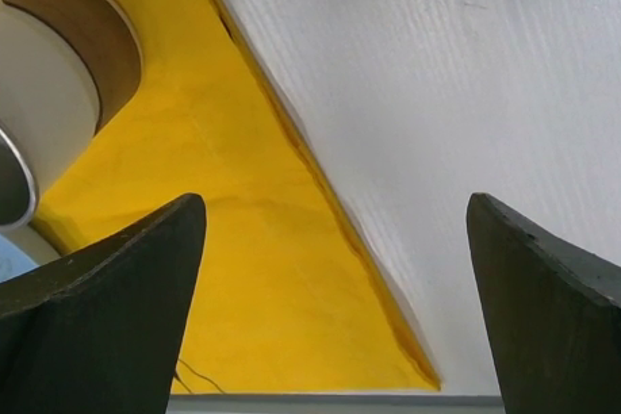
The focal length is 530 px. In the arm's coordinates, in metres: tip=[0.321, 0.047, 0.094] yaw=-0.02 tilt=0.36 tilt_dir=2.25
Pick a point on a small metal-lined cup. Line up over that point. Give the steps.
Small metal-lined cup: pixel (27, 69)
Where the gripper would land: (385, 69)
Gap right in the image: about -0.111 m
Gap up in the image: about 0.017 m
Image right, in the arm's axes = (cos(yaw), sin(yaw)) = (cos(-0.02), sin(-0.02)) = (1.000, -0.020)
Image up, in the arm's axes = (-sin(yaw), cos(yaw)) = (0.020, 1.000)
Move = gap right * image right + gap up * image up = -0.111 * (1.000, -0.020) + 0.017 * (0.020, 1.000) = (-0.111, 0.019) m
New position = tip + move = (0.321, 0.047) + (-0.111, 0.019) = (0.210, 0.066) m
Length of the move = sqrt((-0.111)^2 + 0.019^2) = 0.113 m
Lined up to begin with (within 0.02 m)? 0.113 >= 0.02, so no
